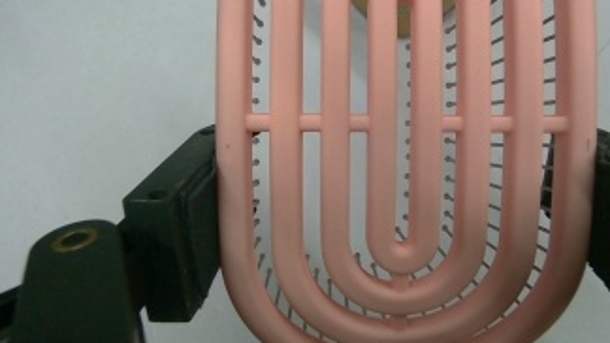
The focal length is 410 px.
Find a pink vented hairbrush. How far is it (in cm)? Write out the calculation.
Position in the image: (400, 255)
Endpoints: (217, 133), (595, 133)
Apparent size = 595 - 217 = 378 px
Actual size ≈ 6.5 cm
Depth = focal length × actual size / apparent size = 410 × 6.5 / 378 = 7.1 cm
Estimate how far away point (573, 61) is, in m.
0.07
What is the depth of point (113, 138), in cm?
18.9
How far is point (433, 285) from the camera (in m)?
0.07
